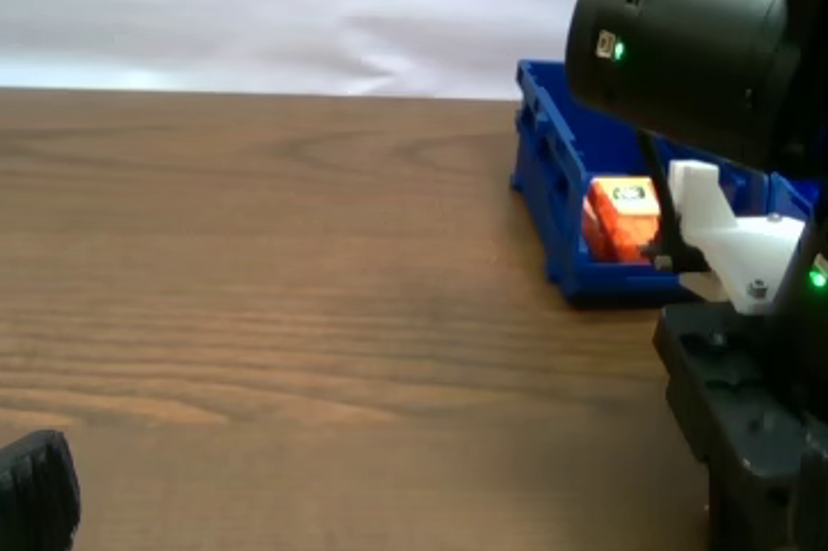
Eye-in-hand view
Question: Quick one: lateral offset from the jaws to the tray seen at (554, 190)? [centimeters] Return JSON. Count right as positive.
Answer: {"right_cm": 5.5}

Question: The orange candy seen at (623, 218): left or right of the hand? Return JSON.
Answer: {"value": "right"}

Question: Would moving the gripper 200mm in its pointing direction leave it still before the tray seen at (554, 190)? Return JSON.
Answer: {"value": true}

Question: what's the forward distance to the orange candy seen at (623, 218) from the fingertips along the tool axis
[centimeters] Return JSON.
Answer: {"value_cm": 28.5}

